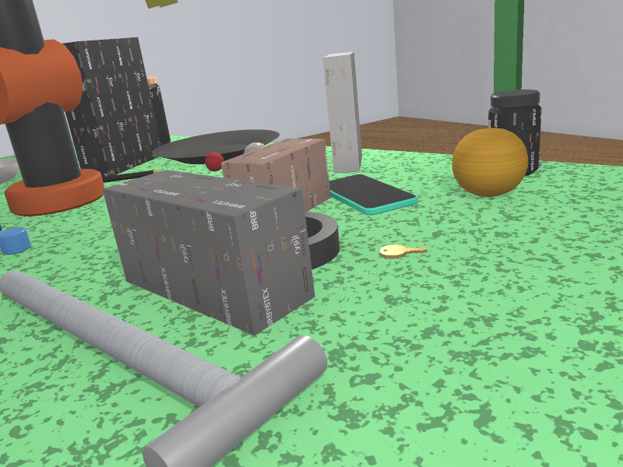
From the camera's point of view, is the point at <329, 235> or the box at <112, 107> farther away? Tell me briefly. The box at <112, 107> lies farther out.
Tell me how far into the scene the plate at <213, 145> sits, measured from the camera. [centimetres] Tell me briefly. The depth is 107 centimetres.
Distance of the pencil at <128, 176> from the lens? [centimetres] Tell me briefly. About 88 centimetres from the camera.
Depth estimate for the phone at <370, 194>, please. [centimetres] Tell me briefly. I'd estimate 63 centimetres.
What's the extra depth of the point at <253, 149> beyond the point at <524, 107>? [centimetres] Tell me briefly. Roughly 21 centimetres.
What's the spatial distance between the box at <112, 107> and the plate at <213, 145>? [centimetres] Tell me briefly. That's roughly 22 centimetres.
Give the range difference of the point at <72, 156> relative to the point at <195, 425>. [centimetres] Tell me briefly. Estimated 52 centimetres.
Please tell me whether the point at <412, 159> or the point at <318, 350> is farther from the camera. Tell me briefly. The point at <412, 159> is deeper.
